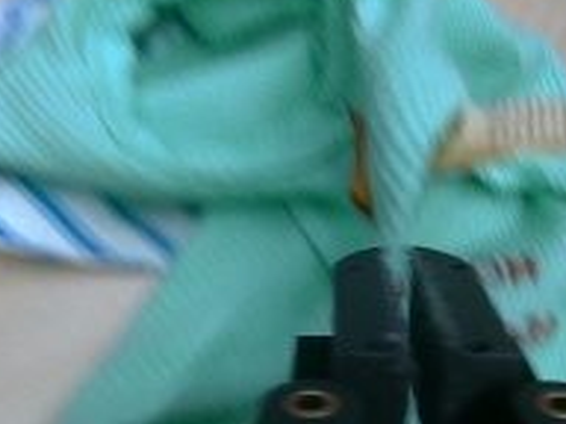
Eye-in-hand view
Give an estimate of the distance between the surface at (508, 178) and the surface at (222, 83). In cm, please. Answer: 7.8 centimeters
From where this photo was taken, how far away is the surface at (266, 22) (cm)? Answer: 17.8 centimeters
So how far away from us is the surface at (25, 125) in this picture (cm)? Answer: 16.1 centimeters
